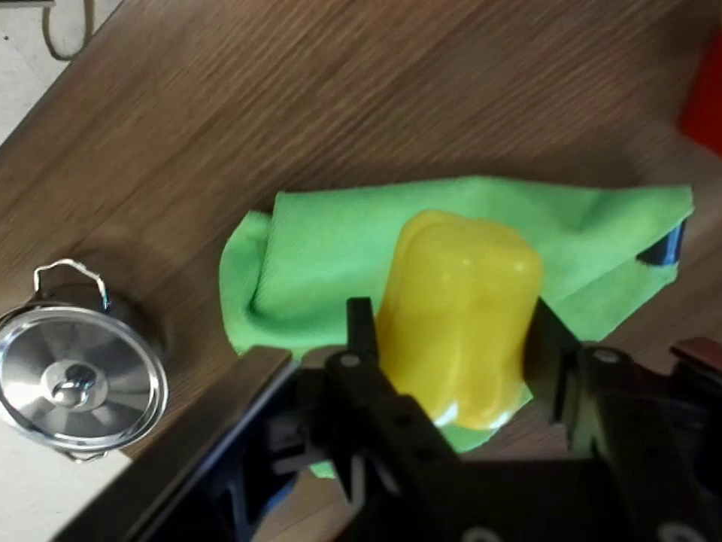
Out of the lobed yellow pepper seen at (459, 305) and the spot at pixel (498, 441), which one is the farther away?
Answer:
the spot at pixel (498, 441)
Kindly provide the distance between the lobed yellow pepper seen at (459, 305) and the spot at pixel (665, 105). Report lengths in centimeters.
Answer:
17.9 centimeters
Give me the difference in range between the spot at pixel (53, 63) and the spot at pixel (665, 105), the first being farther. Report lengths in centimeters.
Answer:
67.0 centimeters
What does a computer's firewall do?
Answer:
Blocks unwanted network traffic
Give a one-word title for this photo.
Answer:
Grasping
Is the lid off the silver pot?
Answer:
No, the lid is on the pot.
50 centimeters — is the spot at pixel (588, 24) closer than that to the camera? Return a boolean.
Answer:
true
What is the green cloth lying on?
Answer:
The green cloth is lying on a brown wood-grain surface.
